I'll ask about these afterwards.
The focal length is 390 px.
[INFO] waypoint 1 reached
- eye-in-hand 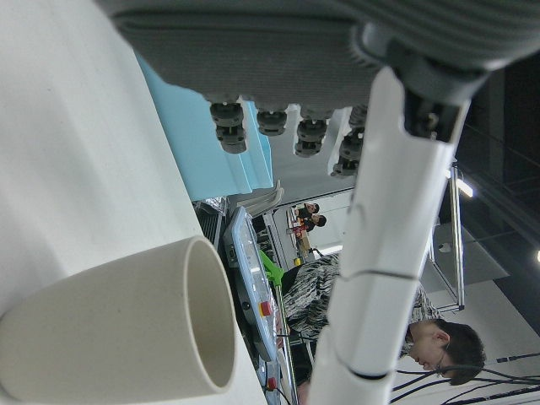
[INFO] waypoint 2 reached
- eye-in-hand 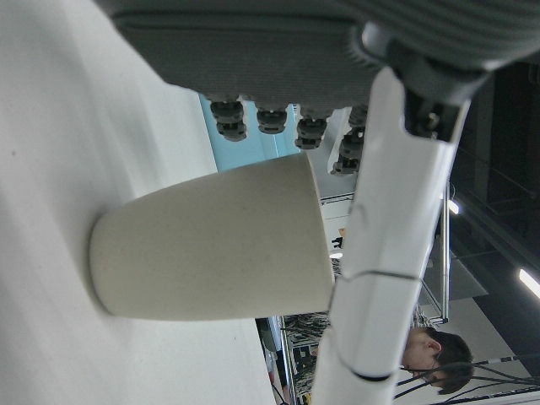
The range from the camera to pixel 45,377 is 136 millimetres.
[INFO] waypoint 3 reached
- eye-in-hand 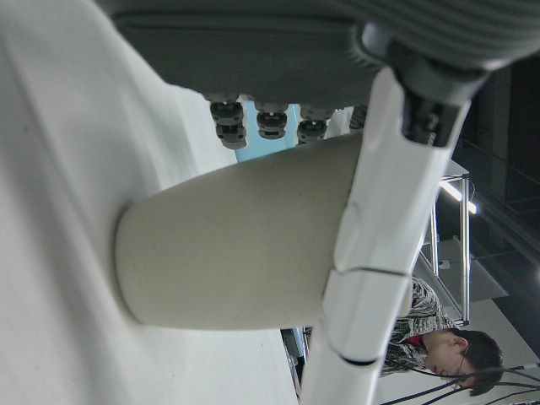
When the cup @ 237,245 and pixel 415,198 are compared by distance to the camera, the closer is pixel 415,198.
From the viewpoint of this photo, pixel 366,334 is 98 millimetres away.
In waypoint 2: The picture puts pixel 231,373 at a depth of 417 millimetres.
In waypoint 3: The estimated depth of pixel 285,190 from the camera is 134 millimetres.
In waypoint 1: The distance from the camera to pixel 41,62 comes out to 284 millimetres.
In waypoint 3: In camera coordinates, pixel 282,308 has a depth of 136 millimetres.
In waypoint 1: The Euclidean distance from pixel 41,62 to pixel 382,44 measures 292 millimetres.
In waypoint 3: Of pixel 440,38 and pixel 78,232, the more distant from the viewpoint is pixel 78,232.
